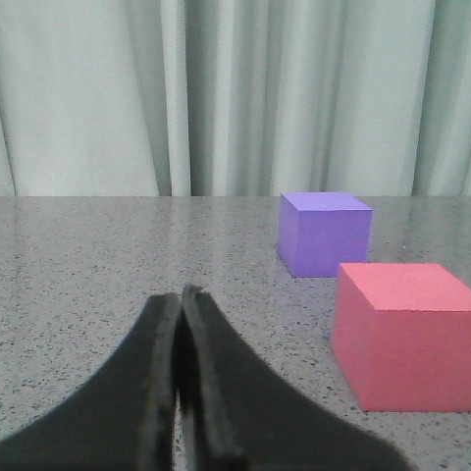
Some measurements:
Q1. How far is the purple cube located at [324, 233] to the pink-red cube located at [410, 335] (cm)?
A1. About 16.6cm, straight-line.

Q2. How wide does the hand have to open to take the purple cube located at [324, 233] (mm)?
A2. It measures about 78mm.

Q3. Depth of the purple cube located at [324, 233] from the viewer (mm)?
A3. About 400mm.

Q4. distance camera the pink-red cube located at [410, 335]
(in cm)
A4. Depth: 24.0cm.

